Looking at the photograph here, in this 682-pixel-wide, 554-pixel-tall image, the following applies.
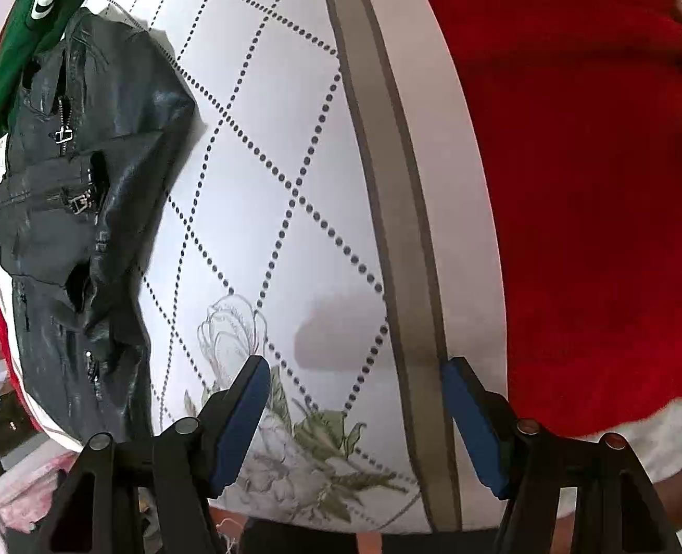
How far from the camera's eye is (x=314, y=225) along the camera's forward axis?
12.7 centimetres

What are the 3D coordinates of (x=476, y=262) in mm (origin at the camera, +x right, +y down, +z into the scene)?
(49, -6, 109)

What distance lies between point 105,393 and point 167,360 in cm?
6.9

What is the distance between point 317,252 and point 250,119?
0.071m

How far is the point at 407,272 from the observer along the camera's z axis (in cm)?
11.7

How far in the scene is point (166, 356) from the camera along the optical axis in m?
0.179

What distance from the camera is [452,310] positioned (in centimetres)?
11.5

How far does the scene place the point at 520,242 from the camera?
3.97 inches

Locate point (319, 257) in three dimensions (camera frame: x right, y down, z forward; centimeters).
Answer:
(-0.9, -0.8, 12.8)

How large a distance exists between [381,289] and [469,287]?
0.109ft

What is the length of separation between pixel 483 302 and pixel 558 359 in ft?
0.135

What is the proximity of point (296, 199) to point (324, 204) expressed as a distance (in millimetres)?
13

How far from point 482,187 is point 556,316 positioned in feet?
0.185

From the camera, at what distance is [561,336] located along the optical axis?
0.101 meters

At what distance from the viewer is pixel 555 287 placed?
9.9cm

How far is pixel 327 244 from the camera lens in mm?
126

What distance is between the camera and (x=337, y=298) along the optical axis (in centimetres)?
12.8

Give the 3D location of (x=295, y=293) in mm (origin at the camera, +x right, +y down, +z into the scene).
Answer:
(-19, 7, 134)
